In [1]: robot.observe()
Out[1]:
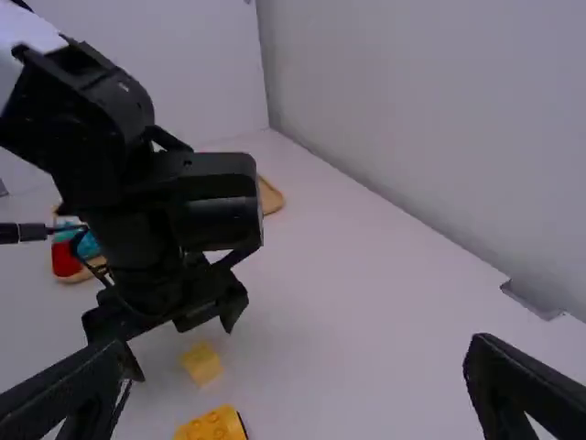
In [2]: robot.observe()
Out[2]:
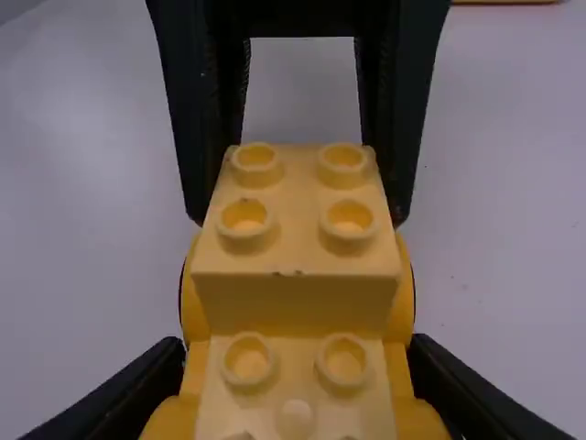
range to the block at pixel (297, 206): 2.6 in
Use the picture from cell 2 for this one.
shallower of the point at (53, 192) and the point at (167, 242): the point at (167, 242)
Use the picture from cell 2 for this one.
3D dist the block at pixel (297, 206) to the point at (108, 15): 14.6 in
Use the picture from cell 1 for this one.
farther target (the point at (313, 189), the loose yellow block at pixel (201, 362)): the point at (313, 189)
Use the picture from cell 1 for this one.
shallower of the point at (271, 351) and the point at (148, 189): the point at (148, 189)
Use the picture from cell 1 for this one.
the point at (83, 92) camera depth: 7.3 in
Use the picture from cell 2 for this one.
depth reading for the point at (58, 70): 9.7 in
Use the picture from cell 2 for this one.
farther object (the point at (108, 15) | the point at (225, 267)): the point at (108, 15)
